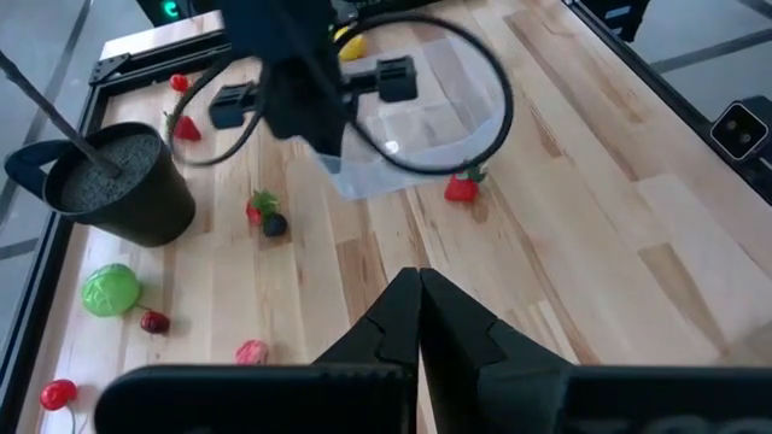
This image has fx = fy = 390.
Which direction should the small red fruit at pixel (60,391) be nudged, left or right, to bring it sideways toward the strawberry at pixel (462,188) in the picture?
right
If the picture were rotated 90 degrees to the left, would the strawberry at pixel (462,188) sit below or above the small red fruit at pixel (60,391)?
above
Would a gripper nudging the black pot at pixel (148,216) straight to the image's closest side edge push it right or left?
left
